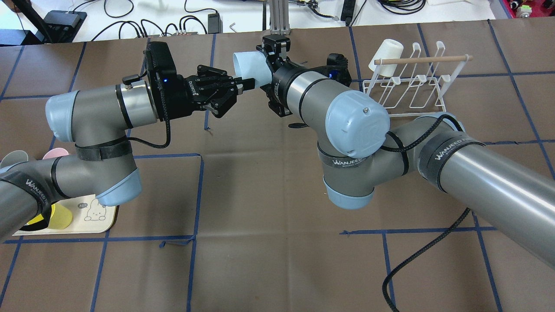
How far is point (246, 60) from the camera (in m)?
0.569
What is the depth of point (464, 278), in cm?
72.1
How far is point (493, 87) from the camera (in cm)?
93.9
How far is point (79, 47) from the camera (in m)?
1.101
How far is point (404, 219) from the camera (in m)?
0.785
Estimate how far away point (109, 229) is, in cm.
81.0
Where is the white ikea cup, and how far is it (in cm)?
(390, 49), 81.9 cm
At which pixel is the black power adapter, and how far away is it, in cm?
(214, 23), 120.9 cm
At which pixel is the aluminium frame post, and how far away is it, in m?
(279, 25), 1.034 m
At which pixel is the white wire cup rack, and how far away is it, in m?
(419, 86), 0.949 m
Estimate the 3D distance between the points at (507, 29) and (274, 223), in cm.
102.9
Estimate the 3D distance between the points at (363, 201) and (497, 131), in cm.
65.6
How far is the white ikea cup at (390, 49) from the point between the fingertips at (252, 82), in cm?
44.8
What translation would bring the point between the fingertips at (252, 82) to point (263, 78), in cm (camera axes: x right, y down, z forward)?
2.1, -0.9, 0.7
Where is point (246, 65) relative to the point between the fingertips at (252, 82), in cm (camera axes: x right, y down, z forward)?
-1.0, -2.7, -1.7
